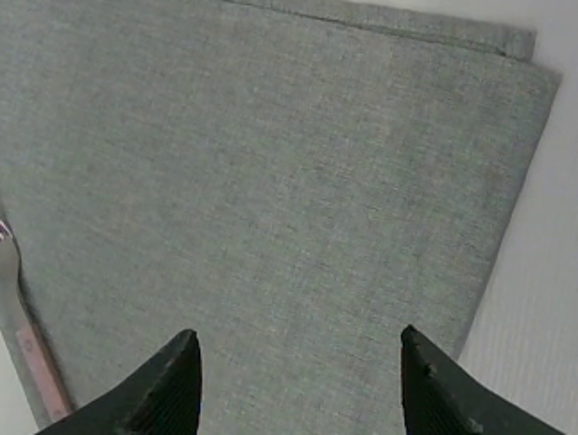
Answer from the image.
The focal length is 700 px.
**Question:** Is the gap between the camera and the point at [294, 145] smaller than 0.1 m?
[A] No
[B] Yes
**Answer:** A

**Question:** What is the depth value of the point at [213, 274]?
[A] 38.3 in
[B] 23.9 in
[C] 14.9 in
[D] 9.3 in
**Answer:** C

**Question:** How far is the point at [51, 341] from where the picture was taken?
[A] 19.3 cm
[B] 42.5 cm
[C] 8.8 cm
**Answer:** B

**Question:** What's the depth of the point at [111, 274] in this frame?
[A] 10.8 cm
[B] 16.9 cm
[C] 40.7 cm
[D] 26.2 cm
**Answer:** C

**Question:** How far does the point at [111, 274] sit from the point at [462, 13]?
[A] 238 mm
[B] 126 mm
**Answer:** A

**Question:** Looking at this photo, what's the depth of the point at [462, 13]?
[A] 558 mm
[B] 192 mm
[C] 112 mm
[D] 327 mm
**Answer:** D

